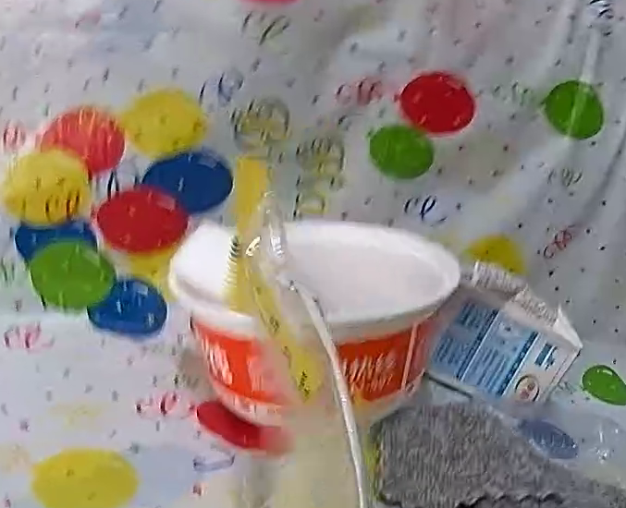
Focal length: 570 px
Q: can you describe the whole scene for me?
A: a white bowl with an orange band sits on a colorful balloon-print sheet, with yellow and clear gripper parts in front of it. a blue and white carton is tipped over beside the bowl, and a grey cloth lies in front of the carton. the picture is a bit blurry.
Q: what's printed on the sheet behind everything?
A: colorful balloons with squiggles and little specks
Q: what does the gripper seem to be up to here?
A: it looks like it's reaching for the bowl, maybe to grab it or put something in it.
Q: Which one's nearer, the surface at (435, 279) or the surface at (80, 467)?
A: the surface at (80, 467)
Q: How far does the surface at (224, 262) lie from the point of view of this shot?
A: about 25.1 centimetres
